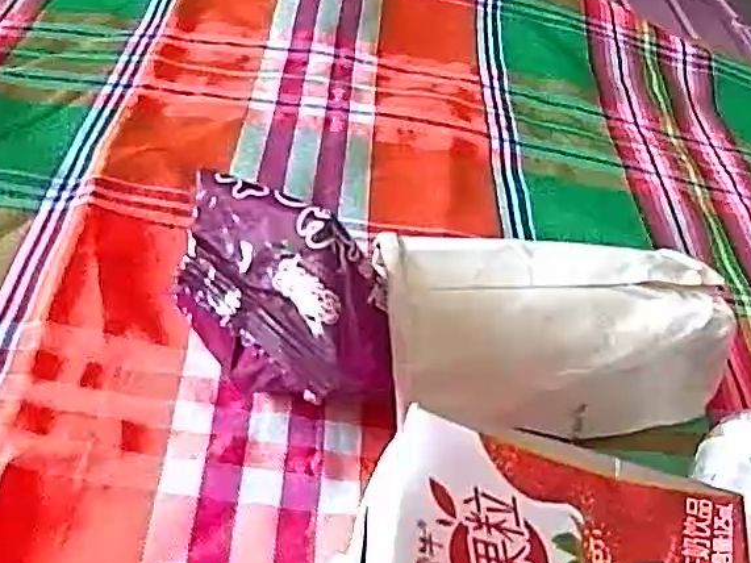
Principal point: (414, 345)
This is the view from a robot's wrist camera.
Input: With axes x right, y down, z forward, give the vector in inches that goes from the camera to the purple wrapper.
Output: (-0.9, -0.5, 5.9)
